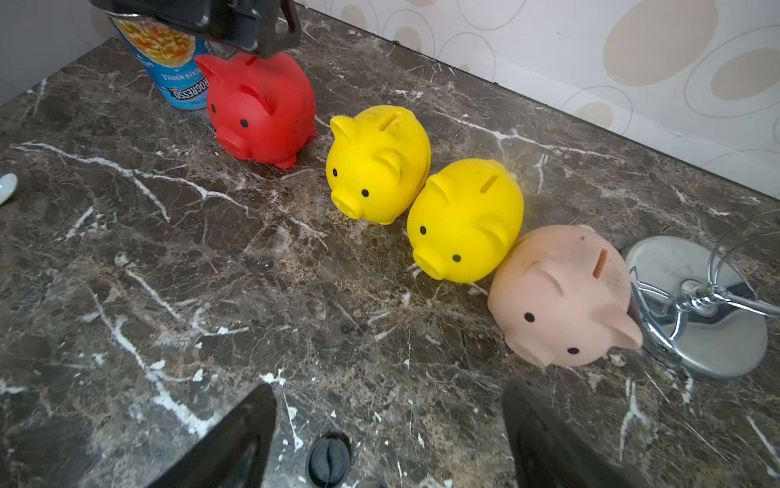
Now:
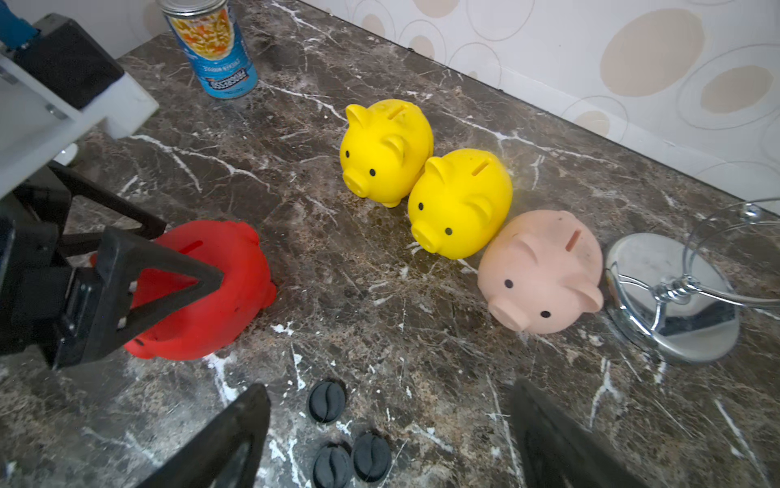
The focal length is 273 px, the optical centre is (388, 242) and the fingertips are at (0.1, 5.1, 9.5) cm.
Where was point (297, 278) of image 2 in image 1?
[286, 316]
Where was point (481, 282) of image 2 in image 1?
[493, 308]
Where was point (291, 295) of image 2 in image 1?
[280, 337]
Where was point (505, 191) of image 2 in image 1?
[517, 206]
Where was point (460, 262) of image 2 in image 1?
[467, 284]
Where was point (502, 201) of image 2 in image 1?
[514, 219]
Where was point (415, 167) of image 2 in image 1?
[413, 182]
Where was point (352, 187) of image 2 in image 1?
[342, 208]
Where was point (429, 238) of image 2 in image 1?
[434, 266]
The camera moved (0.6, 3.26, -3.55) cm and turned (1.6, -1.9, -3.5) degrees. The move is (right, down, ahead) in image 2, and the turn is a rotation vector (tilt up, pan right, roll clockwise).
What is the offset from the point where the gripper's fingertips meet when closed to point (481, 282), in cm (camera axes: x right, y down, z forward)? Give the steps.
Same point in image 1: (493, 308)
Lens distortion: small
Corrected for the turn = (493, 308) rotated by (-1.6, 1.9, 3.5) degrees = (500, 324)
Disparity in y = 324 - 282 = 42 px
Pixels from centre = 324 - 242 = 82 px
Depth = (focal length * move down - pixels from centre * move ahead) / disparity = (273 * 3.26 - 82 * (-3.55)) / 42 = (889.98 - (-291.1)) / 42 = 1181.08 / 42 = 28.1 cm
Right of the camera ~ 9.6 cm
Down from the camera ~ 3.8 cm
Offset = (right, down, depth) - fingertips = (9.6, 3.8, 28.1) - (0.1, 5.1, 9.5) = (9.5, -1.3, 18.6) cm
Would closing now pinch that exact spot? no
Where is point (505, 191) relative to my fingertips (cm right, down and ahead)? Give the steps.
Same point in image 1: (517, 206)
Lens distortion: small
Corrected for the turn = (517, 206) rotated by (-1.6, 1.9, 3.5) degrees = (530, 222)
Disparity in y = 222 - 191 = 31 px
Pixels from centre = 222 - 242 = -20 px
Depth = (focal length * move down - pixels from centre * move ahead) / disparity = (273 * 3.26 - (-20) * (-3.55)) / 31 = (889.98 - 71) / 31 = 818.98 / 31 = 26.4 cm
Right of the camera ~ 11.4 cm
Down from the camera ~ -4.6 cm
Offset = (right, down, depth) - fingertips = (11.4, -4.6, 26.4) - (0.1, 5.1, 9.5) = (11.3, -9.7, 16.9) cm
Would closing now pinch that exact spot? no
